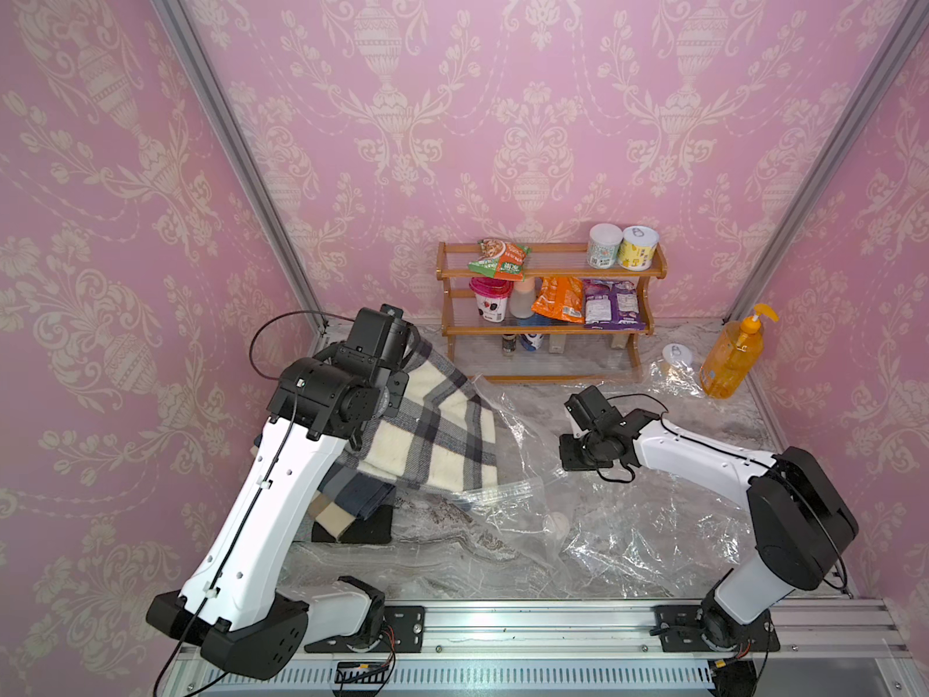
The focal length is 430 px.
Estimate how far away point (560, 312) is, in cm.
101.2
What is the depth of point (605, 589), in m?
0.790
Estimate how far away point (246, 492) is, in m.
0.396
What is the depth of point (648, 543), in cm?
82.1
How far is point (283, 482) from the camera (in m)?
0.393
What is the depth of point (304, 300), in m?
1.167
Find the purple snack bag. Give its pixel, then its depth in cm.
(611, 304), 101.3 cm
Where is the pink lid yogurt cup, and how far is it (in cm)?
(492, 295), 95.0 cm
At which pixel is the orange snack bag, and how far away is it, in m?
(559, 297), 1.022 m
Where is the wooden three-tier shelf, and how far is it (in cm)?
(508, 289), 94.2 cm
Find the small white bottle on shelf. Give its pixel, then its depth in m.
(522, 294), 0.978 m
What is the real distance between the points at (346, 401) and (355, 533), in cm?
52.9
